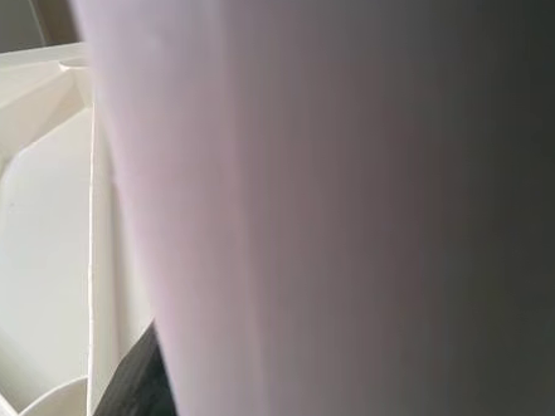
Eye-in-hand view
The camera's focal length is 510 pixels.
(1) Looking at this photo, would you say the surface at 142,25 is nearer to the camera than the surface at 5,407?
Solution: Yes.
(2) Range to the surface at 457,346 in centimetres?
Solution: 5.0cm from the camera.
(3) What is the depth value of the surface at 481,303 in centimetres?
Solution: 4.9cm or so.
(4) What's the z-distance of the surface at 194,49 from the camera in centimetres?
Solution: Looks like 4.5cm.
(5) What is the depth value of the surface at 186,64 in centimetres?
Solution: It's 4.5cm away.
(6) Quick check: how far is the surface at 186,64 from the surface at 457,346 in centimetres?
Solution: Around 3.8cm, point to point.
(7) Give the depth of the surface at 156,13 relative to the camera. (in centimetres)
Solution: 6.2cm.
